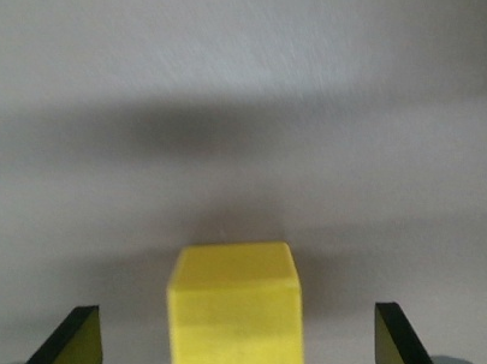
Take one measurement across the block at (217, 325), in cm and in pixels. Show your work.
Physical size ≈ 5.0 cm
Endpoints: (168, 328), (302, 320)
Apparent size = √((302 - 168)² + (328 - 320)²) = 134 px
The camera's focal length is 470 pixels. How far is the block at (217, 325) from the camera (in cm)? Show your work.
Distance from the camera = focal length × physical size / apparent size = 470 × 5.0 / 134 = 17.5 cm
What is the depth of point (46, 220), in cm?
21.2
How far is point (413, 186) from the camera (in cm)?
21.9
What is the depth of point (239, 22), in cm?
20.8
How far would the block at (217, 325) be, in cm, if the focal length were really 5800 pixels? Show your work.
Distance from the camera = focal length × physical size / apparent size = 5800 × 5.0 / 134 = 216.4 cm
